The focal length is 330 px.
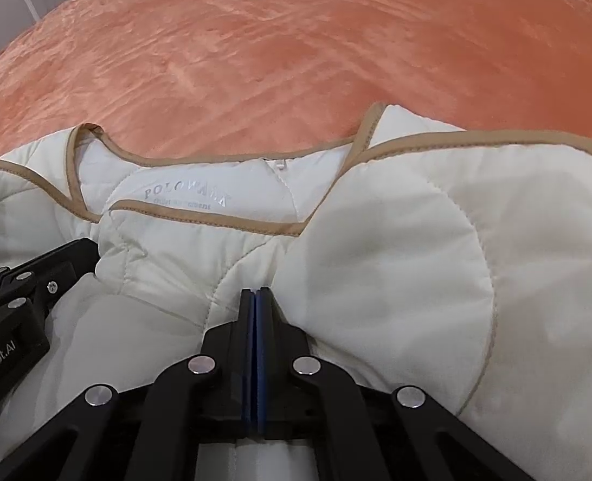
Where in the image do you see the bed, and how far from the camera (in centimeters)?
(311, 14), 23.7 centimeters

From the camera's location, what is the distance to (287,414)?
0.224 feet

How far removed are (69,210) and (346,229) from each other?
132 millimetres

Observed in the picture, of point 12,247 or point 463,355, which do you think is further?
point 12,247

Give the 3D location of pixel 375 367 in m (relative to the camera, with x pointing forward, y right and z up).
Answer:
(0.092, 0.024, -0.037)

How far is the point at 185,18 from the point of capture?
26.8 cm

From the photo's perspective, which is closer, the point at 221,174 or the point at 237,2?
the point at 221,174

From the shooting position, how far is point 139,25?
28.3cm

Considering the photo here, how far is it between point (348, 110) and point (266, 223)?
8.6 cm

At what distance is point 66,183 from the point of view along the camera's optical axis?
143 mm

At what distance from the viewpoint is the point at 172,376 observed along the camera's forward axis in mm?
70

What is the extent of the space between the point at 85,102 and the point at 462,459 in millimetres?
296

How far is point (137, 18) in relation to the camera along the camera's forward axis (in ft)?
0.976

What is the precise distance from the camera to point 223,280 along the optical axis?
4.64 inches

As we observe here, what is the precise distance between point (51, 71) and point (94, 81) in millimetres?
113

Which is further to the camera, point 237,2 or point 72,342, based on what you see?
point 237,2

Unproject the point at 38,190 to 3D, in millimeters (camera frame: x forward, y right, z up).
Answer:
(130, -127, 23)

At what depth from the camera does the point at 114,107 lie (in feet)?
0.645
